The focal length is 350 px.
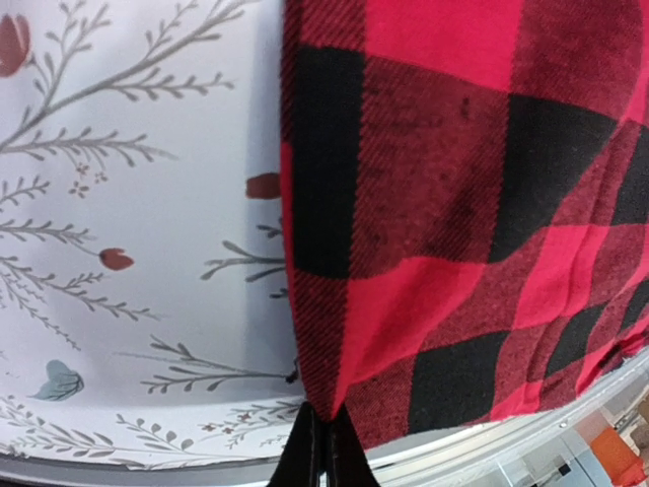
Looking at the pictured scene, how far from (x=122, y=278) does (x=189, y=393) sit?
0.141 feet

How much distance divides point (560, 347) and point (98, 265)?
169 mm

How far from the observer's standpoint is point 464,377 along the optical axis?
0.349 ft

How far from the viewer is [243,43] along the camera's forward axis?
5.2 centimetres

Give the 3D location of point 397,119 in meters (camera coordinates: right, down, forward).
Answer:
(0.014, -0.022, 0.060)

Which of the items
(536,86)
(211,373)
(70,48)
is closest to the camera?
(70,48)

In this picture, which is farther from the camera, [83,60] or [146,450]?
[146,450]

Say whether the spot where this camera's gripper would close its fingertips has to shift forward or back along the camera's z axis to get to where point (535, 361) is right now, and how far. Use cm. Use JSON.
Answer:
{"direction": "forward", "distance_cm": 2.6}

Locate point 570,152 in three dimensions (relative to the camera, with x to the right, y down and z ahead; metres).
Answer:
(0.064, -0.022, 0.071)

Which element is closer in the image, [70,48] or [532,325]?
[70,48]

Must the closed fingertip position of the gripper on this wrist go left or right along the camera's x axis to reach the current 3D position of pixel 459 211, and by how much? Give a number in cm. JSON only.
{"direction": "right", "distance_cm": 3.1}

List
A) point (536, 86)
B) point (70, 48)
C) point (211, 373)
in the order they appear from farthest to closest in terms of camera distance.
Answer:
point (211, 373) > point (536, 86) > point (70, 48)

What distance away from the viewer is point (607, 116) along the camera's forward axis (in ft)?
0.224

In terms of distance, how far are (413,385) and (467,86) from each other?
87 mm

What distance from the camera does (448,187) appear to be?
0.070m

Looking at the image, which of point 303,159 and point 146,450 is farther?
point 146,450

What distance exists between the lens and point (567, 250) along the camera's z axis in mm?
96

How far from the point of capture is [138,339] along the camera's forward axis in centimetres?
7.6

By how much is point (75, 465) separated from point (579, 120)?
0.217m

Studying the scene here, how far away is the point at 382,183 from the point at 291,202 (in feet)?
0.058

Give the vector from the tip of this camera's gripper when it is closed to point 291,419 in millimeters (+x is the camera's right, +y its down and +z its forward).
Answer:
(-11, 10, 14)

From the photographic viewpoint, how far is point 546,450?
0.299 meters

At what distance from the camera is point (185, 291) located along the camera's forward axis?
73 mm

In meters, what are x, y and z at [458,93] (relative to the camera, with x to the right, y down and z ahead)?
(0.028, -0.029, 0.062)

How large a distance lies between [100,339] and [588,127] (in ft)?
0.451

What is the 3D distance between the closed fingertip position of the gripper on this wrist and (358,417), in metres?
0.014

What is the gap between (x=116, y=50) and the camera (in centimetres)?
4.6
